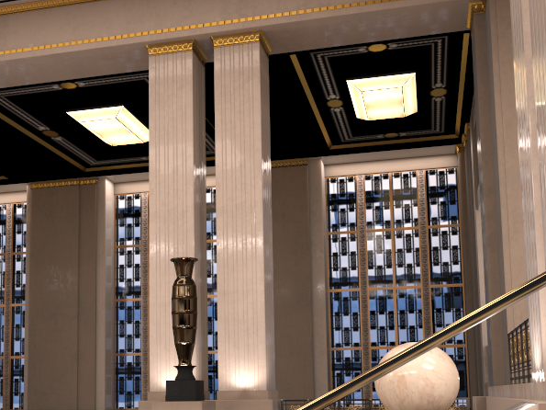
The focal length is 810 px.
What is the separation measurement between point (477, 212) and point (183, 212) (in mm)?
6534

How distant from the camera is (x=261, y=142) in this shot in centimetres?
1199

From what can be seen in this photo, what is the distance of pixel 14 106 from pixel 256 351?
7.33 m

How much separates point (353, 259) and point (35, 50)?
29.3ft

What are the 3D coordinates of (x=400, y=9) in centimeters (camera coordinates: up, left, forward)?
(270, -176, 1189)

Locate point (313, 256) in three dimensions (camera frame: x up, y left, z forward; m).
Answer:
(-1.15, -0.90, 18.35)

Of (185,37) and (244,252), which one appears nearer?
(244,252)

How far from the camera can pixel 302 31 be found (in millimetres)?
12425

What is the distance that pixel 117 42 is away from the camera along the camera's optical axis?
12580 mm

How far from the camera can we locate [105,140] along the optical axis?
1685cm

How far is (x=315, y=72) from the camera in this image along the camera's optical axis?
14346 mm

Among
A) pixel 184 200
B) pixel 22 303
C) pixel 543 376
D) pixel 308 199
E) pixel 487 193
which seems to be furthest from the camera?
pixel 22 303

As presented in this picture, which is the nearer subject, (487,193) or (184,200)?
(487,193)

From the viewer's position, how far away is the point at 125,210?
65.9 feet

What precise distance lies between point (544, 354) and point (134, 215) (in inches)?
610

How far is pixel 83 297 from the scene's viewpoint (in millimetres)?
19147

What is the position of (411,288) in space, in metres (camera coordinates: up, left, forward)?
(-1.87, -3.10, 18.35)

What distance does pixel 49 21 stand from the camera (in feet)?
42.3

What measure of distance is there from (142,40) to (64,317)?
891 cm

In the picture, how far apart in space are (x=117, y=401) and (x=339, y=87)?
9.33 meters

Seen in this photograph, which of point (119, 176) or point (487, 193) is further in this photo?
point (119, 176)

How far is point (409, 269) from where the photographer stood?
1846 cm

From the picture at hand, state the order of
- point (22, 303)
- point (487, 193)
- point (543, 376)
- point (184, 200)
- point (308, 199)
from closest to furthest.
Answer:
point (543, 376)
point (487, 193)
point (184, 200)
point (308, 199)
point (22, 303)
